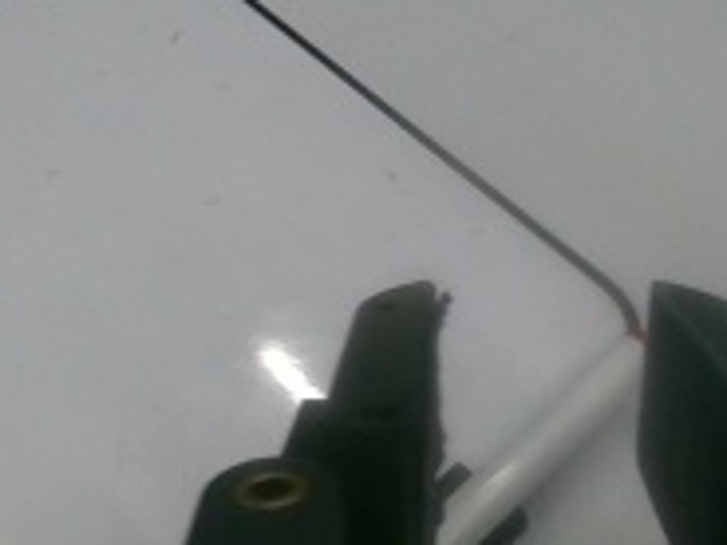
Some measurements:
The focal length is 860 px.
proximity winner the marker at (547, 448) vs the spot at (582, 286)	the marker at (547, 448)
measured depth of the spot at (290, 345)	19.1 centimeters
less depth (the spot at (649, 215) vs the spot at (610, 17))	the spot at (649, 215)
